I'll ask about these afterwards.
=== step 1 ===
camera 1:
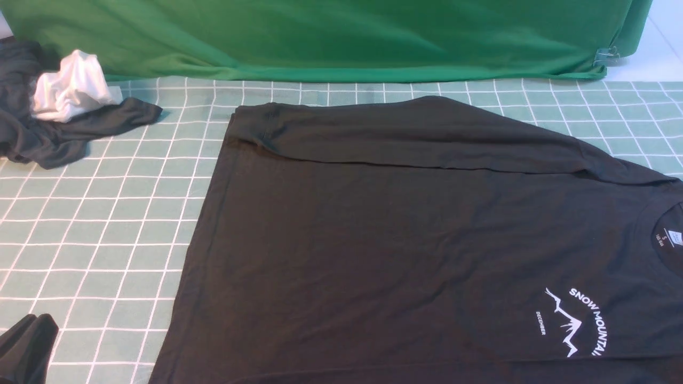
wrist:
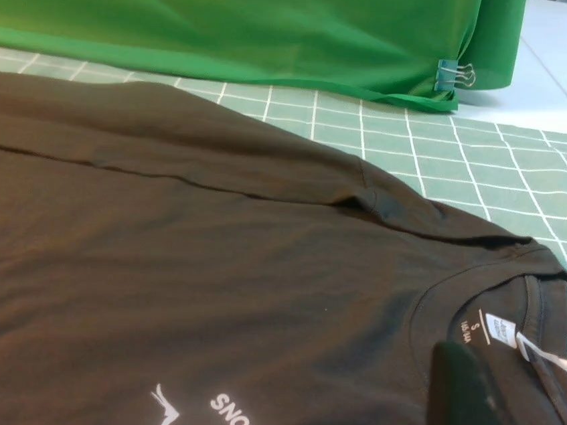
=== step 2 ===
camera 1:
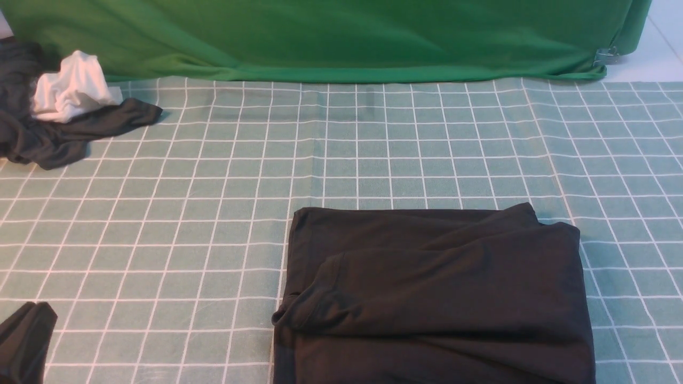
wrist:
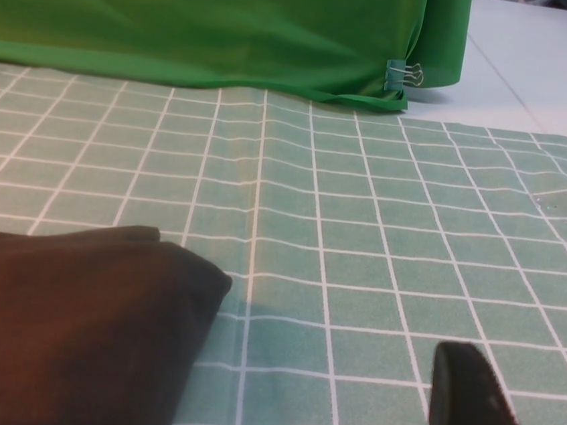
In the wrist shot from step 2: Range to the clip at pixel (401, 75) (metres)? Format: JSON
{"result_m": 0.643}
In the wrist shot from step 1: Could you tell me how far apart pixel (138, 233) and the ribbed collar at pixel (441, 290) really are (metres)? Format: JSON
{"result_m": 0.201}
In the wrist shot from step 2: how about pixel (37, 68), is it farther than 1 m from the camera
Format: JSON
{"result": false}
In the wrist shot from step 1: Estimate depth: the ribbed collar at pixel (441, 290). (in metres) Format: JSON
{"result_m": 0.388}
